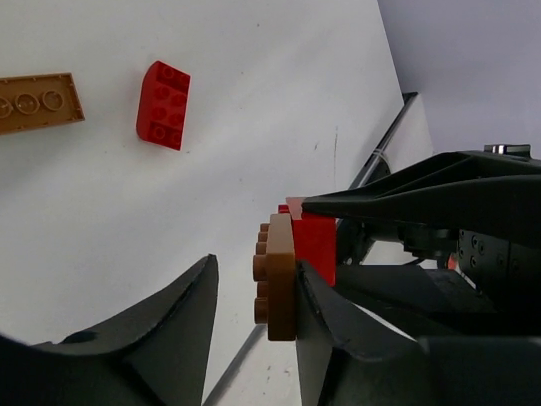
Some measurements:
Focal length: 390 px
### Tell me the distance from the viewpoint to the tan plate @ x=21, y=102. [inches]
9.6 in

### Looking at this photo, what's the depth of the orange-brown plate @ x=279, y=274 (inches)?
4.9 in

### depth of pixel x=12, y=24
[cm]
24.5 cm

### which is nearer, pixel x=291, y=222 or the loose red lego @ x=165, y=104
pixel x=291, y=222

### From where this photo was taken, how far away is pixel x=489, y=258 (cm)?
16.5 cm

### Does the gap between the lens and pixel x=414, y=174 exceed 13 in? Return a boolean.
false

